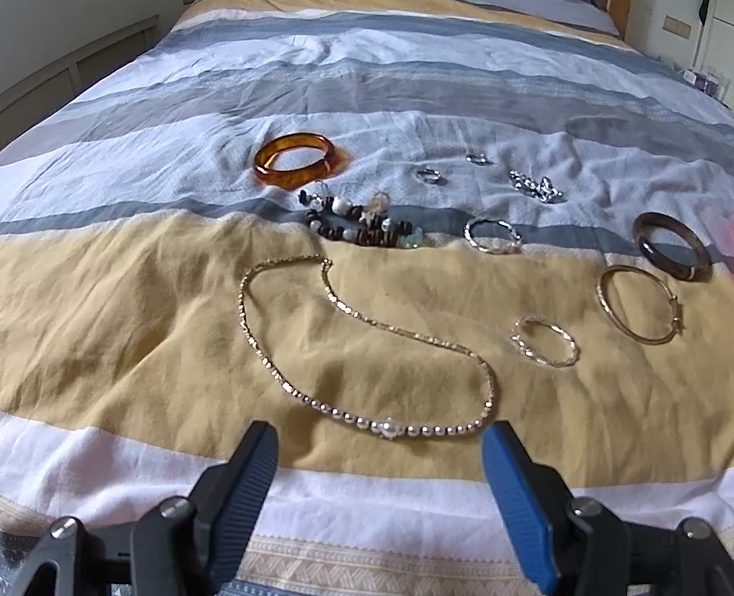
camera proximity the surface at (290, 497) vs the surface at (68, 108) - the surface at (290, 497)
the surface at (88, 253) distance from lens - 26.7cm
the surface at (614, 47) range from camera - 94.6cm
more distant: the surface at (527, 426) or the surface at (637, 282) - the surface at (637, 282)
3D dist the surface at (614, 47) to the surface at (373, 183) - 124.6cm
depth at the surface at (373, 183) - 31.1cm
